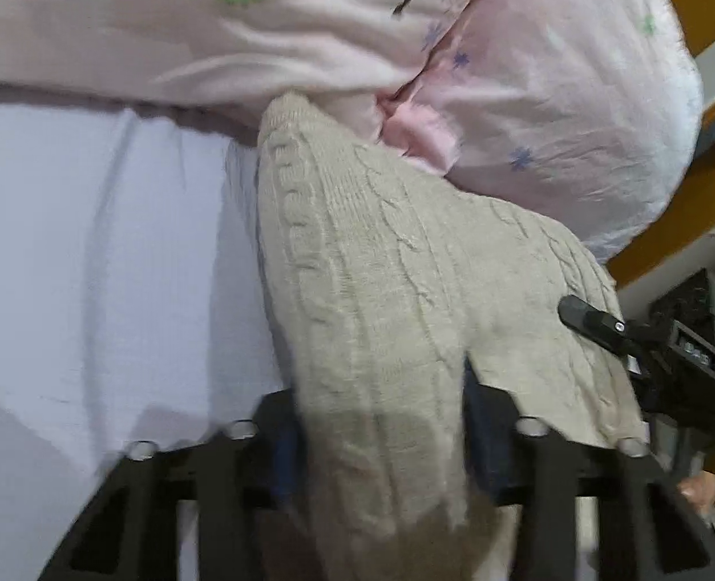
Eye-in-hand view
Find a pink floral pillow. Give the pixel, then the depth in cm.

275,11, 13.3 centimeters

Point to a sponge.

I can't tell, because I don't see any sponge.

